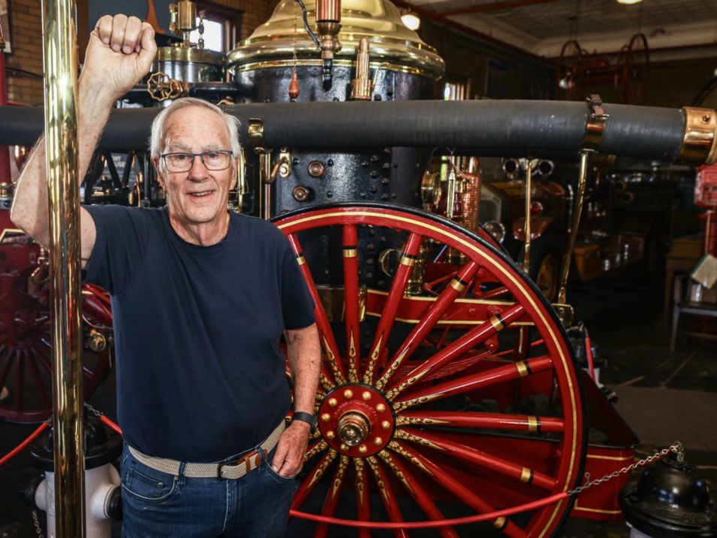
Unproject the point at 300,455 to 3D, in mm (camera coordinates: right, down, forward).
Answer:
(-138, 446, 1545)

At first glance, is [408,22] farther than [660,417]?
Yes

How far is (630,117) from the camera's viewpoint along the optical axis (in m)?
2.02

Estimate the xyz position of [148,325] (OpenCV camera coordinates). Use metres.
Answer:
(-0.43, 0.12, 1.33)

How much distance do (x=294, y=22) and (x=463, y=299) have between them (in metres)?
1.29

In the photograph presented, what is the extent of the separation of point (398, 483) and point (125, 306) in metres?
1.36

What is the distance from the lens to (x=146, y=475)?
1.38 metres

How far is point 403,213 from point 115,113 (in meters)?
1.11

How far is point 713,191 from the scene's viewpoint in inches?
235

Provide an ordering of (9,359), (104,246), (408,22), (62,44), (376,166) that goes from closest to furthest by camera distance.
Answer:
(62,44) → (104,246) → (376,166) → (9,359) → (408,22)

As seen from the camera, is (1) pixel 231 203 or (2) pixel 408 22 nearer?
(1) pixel 231 203

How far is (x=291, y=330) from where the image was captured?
1.63 metres

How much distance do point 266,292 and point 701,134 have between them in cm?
143

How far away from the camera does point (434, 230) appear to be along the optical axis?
202cm

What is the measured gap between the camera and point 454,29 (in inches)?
489

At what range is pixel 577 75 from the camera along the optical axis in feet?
40.5

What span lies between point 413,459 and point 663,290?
8105 millimetres

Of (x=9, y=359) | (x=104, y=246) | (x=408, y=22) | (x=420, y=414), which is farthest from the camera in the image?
(x=408, y=22)

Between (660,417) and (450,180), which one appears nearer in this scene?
(450,180)

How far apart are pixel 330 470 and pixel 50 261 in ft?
6.77

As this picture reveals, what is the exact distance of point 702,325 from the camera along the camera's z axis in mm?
6246

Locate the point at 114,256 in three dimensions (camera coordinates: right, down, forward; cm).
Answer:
(-49, -2, 129)

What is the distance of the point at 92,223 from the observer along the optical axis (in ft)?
4.12
